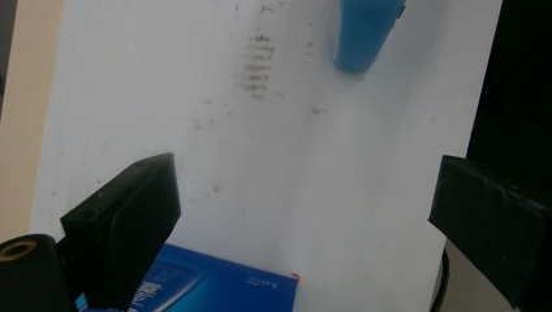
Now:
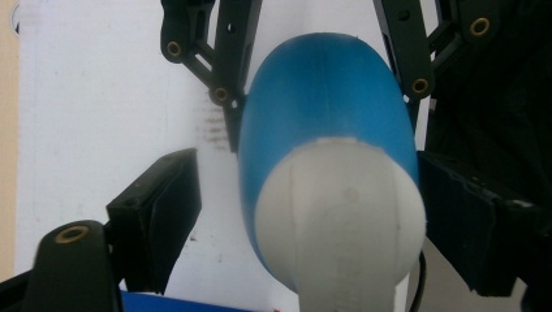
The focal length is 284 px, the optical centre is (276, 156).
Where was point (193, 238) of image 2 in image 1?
[216, 188]
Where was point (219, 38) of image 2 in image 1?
moved
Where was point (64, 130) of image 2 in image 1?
[100, 65]
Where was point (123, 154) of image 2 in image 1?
[156, 94]
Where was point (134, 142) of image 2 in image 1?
[169, 83]
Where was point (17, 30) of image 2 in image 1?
out of view
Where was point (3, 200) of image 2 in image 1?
[30, 132]
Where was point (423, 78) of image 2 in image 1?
moved
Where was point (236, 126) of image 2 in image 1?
moved
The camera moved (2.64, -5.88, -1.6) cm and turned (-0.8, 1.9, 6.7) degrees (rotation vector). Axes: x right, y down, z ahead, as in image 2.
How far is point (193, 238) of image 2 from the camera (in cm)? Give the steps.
Same point in image 1: (216, 188)
Lens distortion: small
Without the rotation = (216, 188) rotated by (0.8, -1.9, -6.7) degrees = (210, 192)
Disparity in y = 192 − 238 = -46 px
Pixels from centre = 192 − 156 = 36 px
Depth = (focal length × move down − pixels from centre × move ahead) ÷ disparity = (284 × (-5.88) − 36 × (-1.6)) ÷ (-46) = (-1669.92 − (-57.6)) ÷ (-46) = -1612.32 ÷ (-46) = 35.1 cm
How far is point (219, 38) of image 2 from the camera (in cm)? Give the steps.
Same point in image 1: it moved, so can't triangulate
Estimated depth ≈ 9.7 cm
